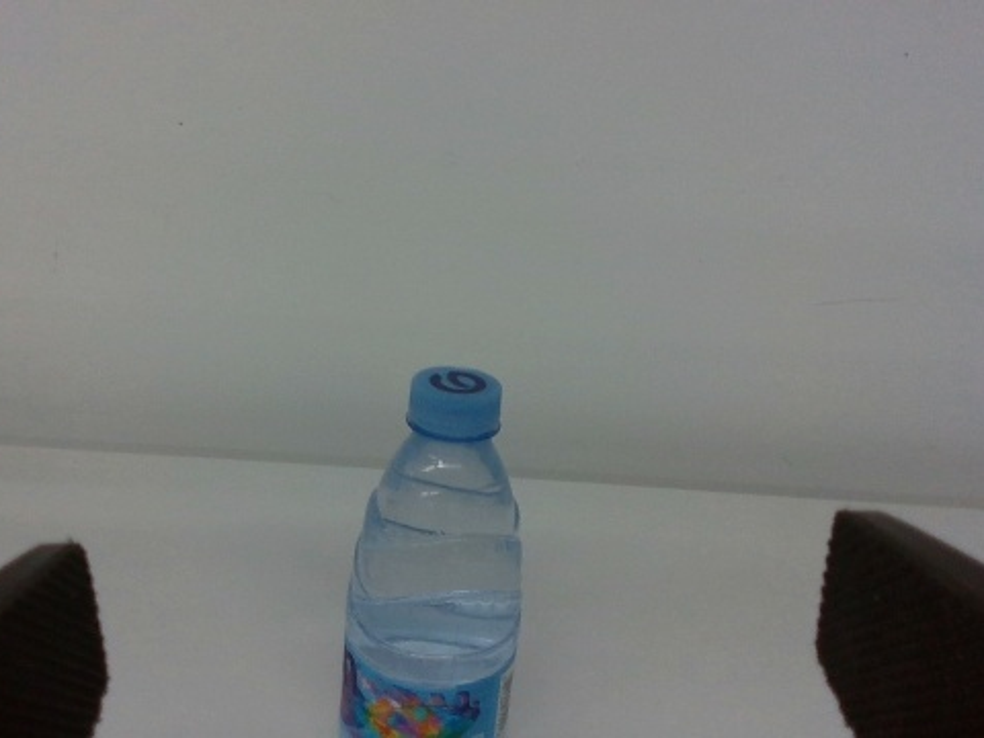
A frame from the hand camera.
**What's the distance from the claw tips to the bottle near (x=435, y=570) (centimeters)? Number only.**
23.2

